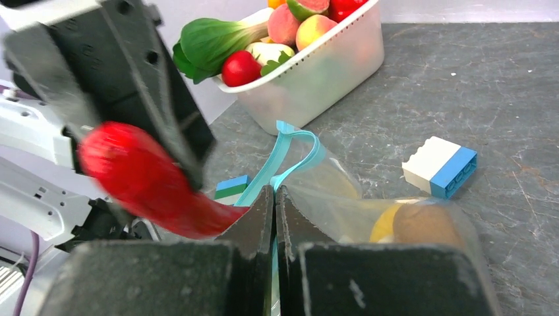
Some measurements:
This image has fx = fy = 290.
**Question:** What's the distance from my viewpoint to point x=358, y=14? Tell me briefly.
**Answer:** Point x=358, y=14 has a depth from the camera of 17.8 inches.

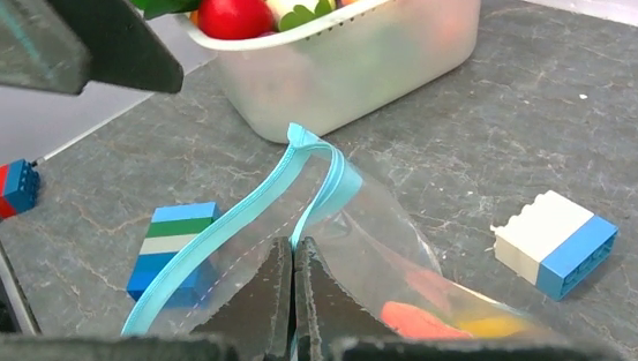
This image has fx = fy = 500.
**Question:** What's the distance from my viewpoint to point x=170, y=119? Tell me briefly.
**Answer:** Point x=170, y=119 has a depth from the camera of 25.7 inches.

